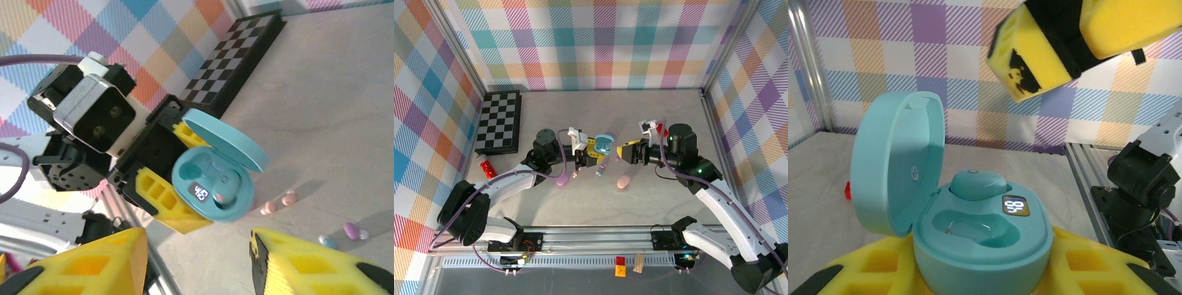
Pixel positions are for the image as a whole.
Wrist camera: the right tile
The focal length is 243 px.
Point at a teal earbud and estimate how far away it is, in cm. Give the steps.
Position in the image: (977, 184)
Edge pixels: (950, 185), (1006, 185)
Span in the image = 1006 − 950 = 56 px
Physical span ≈ 2.0 cm
Depth = focal length × physical span / span in the image = 243 × 2.0 / 56 = 8.7 cm
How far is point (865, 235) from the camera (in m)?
0.389
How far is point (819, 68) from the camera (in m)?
0.675
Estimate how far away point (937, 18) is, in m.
0.596
